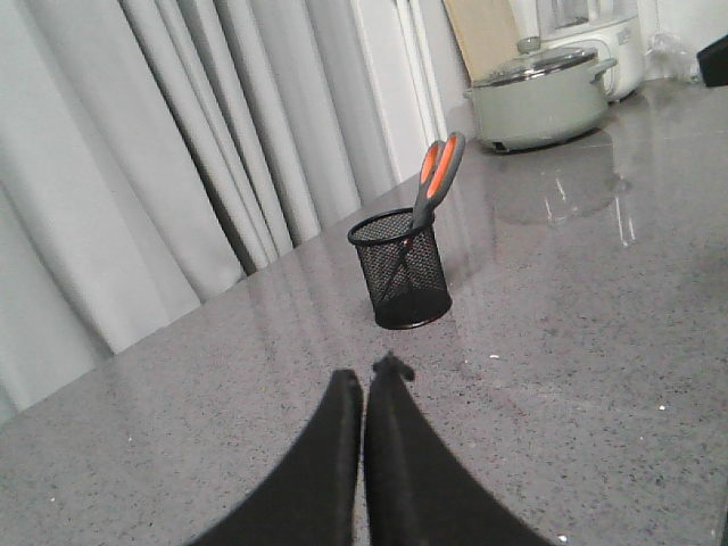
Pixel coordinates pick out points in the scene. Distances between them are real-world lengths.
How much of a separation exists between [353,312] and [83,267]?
314 mm

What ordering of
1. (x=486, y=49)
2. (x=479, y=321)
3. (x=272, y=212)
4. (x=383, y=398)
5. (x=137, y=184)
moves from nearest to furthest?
1. (x=383, y=398)
2. (x=479, y=321)
3. (x=137, y=184)
4. (x=272, y=212)
5. (x=486, y=49)

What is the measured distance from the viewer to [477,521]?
0.215ft

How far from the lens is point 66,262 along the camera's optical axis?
63.8cm

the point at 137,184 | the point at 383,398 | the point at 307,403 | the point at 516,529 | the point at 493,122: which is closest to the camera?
the point at 516,529

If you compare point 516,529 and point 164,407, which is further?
point 164,407

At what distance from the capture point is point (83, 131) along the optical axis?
0.644 m

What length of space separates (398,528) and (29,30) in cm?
69.0

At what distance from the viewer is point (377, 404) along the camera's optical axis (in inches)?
3.83

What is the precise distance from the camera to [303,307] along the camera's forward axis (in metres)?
0.665

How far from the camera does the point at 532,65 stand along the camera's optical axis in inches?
41.11

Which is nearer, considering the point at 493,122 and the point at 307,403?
the point at 307,403

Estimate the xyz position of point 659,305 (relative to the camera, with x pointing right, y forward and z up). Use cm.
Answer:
(24.4, 46.9, -4.6)

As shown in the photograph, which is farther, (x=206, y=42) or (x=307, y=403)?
(x=206, y=42)

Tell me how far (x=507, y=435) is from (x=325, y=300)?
1.081 ft

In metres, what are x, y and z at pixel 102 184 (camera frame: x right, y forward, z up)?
(-0.301, 0.650, 0.075)

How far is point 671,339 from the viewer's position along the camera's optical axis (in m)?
0.422

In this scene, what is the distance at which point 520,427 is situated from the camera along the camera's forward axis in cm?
37.8

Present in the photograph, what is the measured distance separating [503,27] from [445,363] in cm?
107.5

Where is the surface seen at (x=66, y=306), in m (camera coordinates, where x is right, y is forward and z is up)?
(-0.343, 0.652, -0.065)

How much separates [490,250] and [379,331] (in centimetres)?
19.6

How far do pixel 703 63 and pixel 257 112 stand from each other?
0.678m

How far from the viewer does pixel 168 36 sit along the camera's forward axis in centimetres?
73.8
